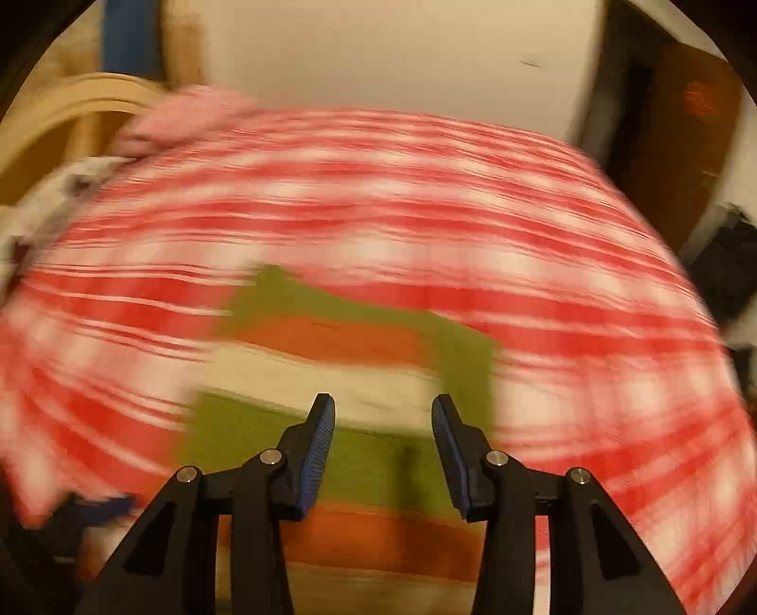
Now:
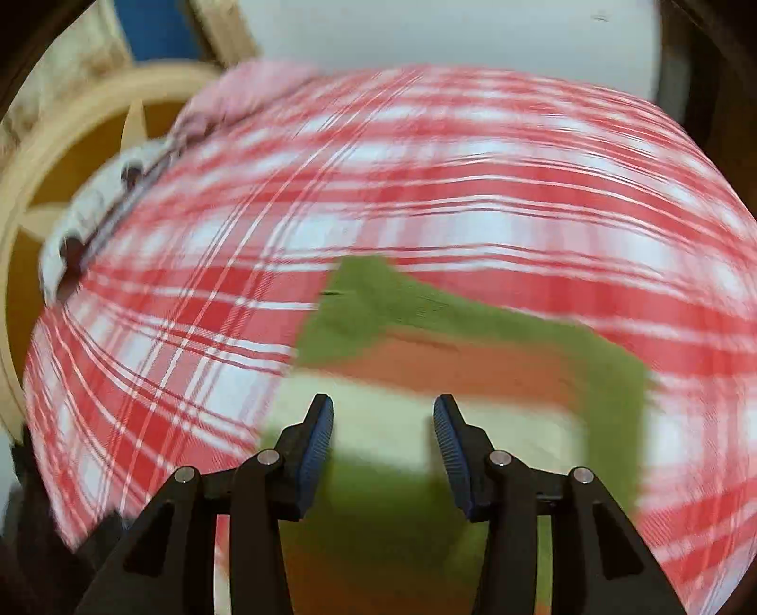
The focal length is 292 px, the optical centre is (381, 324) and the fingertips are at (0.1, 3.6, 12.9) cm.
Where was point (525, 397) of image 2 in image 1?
[389, 360]
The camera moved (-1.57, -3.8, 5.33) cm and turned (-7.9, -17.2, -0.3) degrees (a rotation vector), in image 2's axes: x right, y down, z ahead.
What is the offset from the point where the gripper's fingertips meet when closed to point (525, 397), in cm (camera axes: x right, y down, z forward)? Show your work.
Match in image 1: (389, 360)
Lens distortion: too large to triangulate
Estimated depth ≈ 13.7 cm
Right of the camera ≈ 7.6 cm
Down from the camera ≈ 3.8 cm
From the fingertips = (right, down, depth) − fingertips = (7.6, 3.8, 13.7) − (0.1, 3.6, 12.9) = (7.5, 0.2, 0.8) cm
Is that point where the fingertips would close? no
